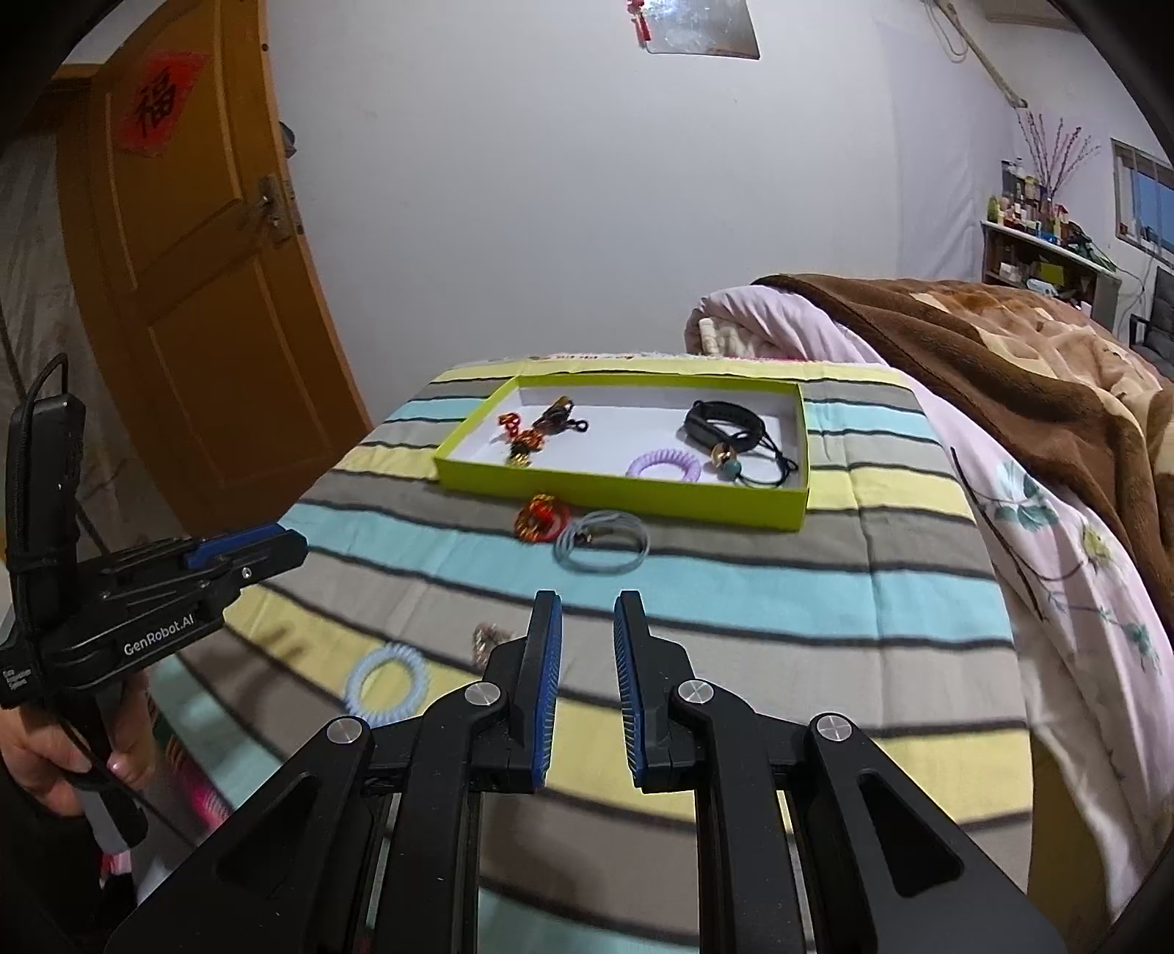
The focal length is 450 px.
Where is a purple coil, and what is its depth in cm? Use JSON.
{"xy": [670, 455], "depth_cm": 33.2}
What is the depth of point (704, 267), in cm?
128.9
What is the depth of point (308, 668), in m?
0.23
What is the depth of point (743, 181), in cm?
112.2
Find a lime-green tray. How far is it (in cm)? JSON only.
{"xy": [776, 508], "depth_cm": 25.4}
